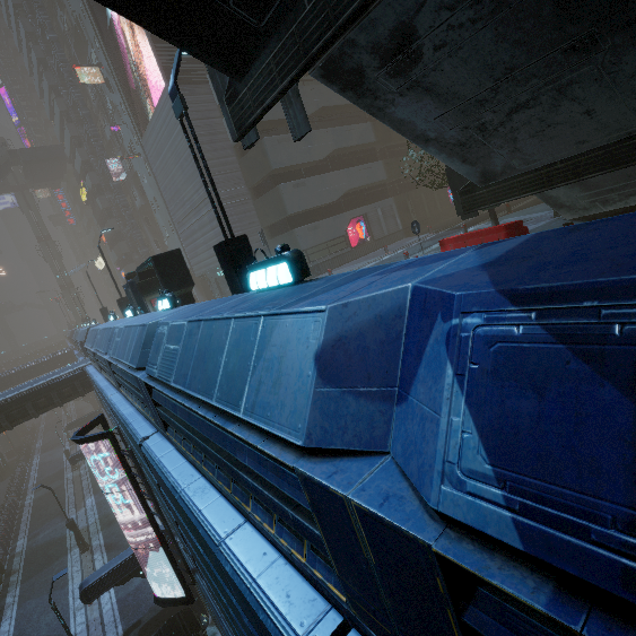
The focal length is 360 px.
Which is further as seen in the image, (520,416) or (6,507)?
(6,507)

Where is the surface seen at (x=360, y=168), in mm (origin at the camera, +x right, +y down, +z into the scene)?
(3214, -11432, 27663)

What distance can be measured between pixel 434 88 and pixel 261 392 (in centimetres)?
681

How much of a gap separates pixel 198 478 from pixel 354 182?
2571 cm

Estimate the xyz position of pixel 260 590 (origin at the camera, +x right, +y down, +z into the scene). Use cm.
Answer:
(-50, 232, 311)

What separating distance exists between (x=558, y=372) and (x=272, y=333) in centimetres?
207

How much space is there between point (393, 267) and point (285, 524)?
8.05ft

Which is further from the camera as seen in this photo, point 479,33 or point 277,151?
point 277,151

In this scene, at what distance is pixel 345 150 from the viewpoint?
91.9ft

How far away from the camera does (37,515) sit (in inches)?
1237

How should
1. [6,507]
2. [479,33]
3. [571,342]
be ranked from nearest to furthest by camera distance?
[571,342], [479,33], [6,507]

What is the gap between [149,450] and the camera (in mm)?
6671

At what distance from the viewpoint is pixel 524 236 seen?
2.44 metres

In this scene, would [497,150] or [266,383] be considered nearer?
[266,383]

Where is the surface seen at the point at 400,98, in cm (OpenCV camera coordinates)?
(161, -433, 714)

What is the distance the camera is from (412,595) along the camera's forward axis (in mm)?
1758

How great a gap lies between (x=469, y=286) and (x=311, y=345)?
3.71 feet

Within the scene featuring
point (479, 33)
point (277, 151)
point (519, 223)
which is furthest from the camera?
point (277, 151)

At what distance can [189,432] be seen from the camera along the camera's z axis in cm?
483

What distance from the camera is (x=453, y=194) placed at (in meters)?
10.8

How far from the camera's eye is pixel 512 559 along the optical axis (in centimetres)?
132

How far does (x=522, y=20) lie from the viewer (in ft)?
17.7

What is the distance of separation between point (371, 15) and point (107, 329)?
487 inches
